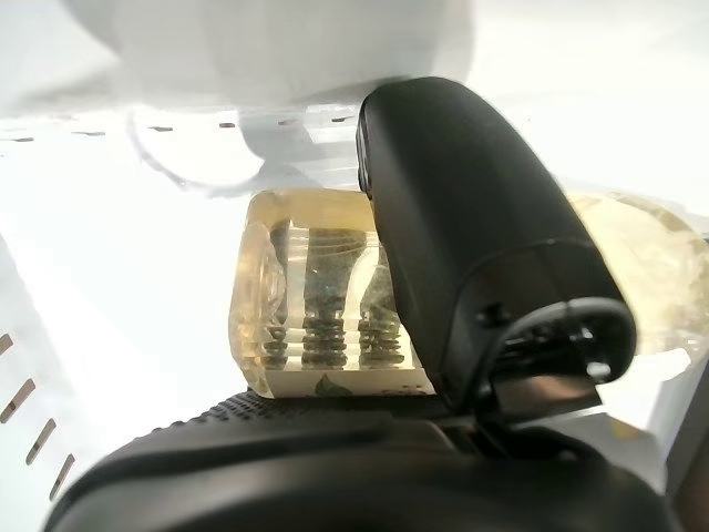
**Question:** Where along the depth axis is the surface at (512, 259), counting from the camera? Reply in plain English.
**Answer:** The camera's distance to the surface at (512, 259) comes out to 0.047 metres.

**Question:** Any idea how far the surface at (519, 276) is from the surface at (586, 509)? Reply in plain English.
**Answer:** The surface at (586, 509) lies at a distance from the surface at (519, 276) of about 0.030 metres.

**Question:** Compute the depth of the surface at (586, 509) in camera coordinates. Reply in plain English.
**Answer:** The surface at (586, 509) appears at a camera distance of 0.041 metres.

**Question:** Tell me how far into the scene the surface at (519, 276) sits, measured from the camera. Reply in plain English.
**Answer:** Measured from the camera, the surface at (519, 276) is 0.046 metres away.

